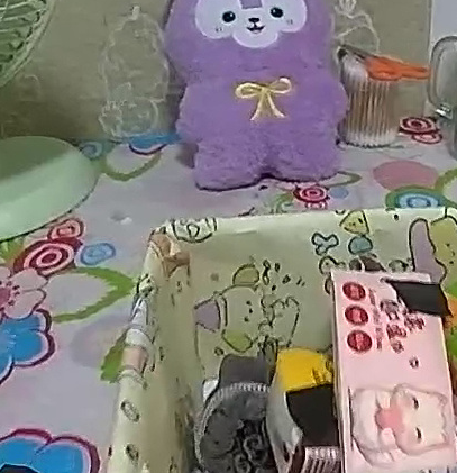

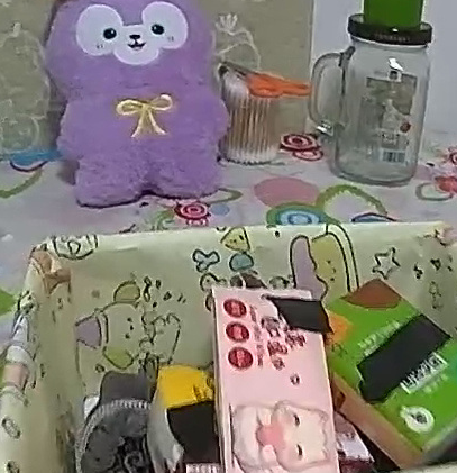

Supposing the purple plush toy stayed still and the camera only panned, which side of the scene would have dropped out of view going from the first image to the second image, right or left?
left
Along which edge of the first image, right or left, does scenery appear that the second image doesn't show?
left
